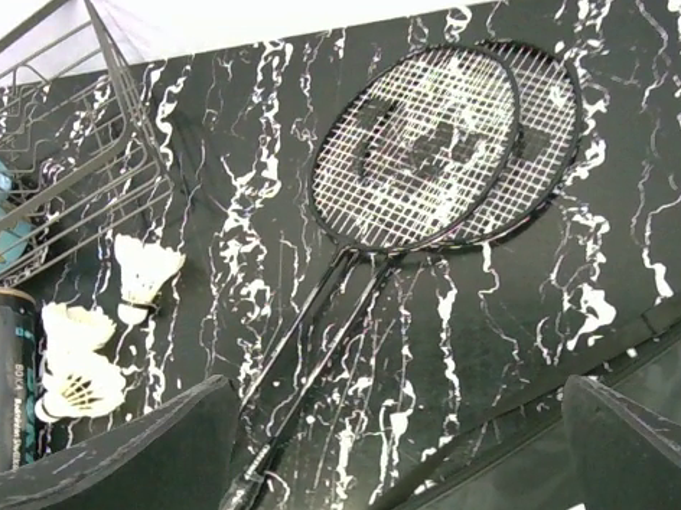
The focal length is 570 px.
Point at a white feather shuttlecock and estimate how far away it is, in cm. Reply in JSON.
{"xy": [82, 385], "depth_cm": 52.8}
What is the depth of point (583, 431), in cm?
13.3
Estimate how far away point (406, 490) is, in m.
0.455
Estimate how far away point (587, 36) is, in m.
0.554
